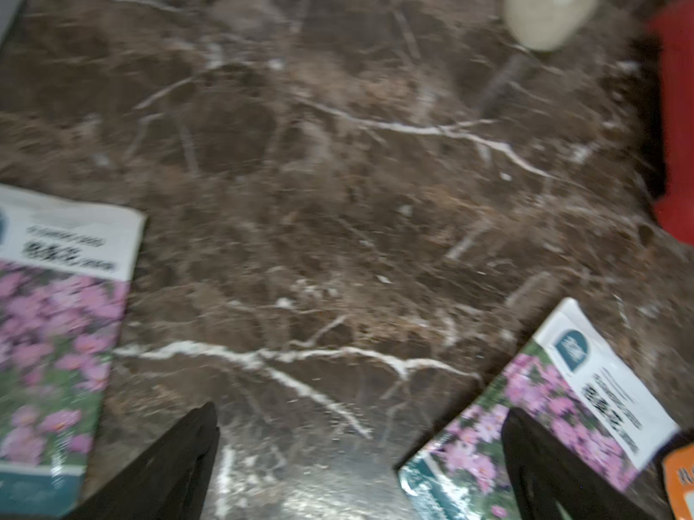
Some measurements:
How much up or down, in tool terms, separates the jaws' aim from the pink shop-drawing seed packet at <39, 255>? Tell me briefly. -> Target offset 0.4 inches up.
L/R offset to the pink shop-drawing seed packet at <39, 255> from the tips? Tell me briefly. -> About 7.5 inches to the left, I think.
What's the depth to the pink shop-drawing seed packet at <39, 255>? Tell me briefly. -> It's roughly 6.9 inches from the lens.
